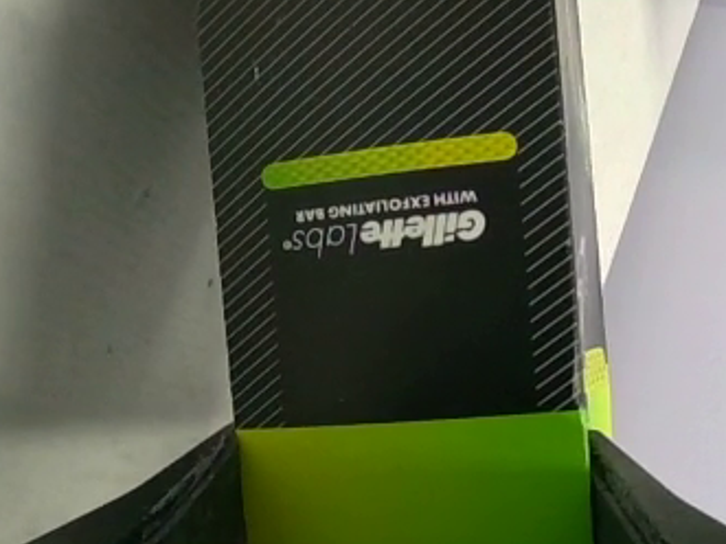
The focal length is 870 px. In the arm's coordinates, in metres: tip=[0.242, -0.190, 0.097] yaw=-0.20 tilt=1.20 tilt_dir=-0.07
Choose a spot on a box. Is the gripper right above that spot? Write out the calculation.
Box: pixel (389, 244)
Going straight down, the gripper lands at: (51, 323)
Error right in the image ~ 0.001 m
Error up in the image ~ 0.039 m
Image right, in the arm's axes = (cos(yaw), sin(yaw)) = (cos(-0.20), sin(-0.20)) = (0.980, -0.199)
Image up, in the arm's axes = (-sin(yaw), cos(yaw)) = (0.199, 0.980)
Move = error right * image right + error up * image up = 0.001 * (0.980, -0.199) + 0.039 * (0.199, 0.980) = (0.009, 0.038) m
New position = tip + move = (0.242, -0.190) + (0.009, 0.038) = (0.251, -0.152) m
Length of the move = sqrt(0.009**2 + 0.038**2) = 0.039 m
Lined up (within 0.02 m)? 0.039 >= 0.02, so no
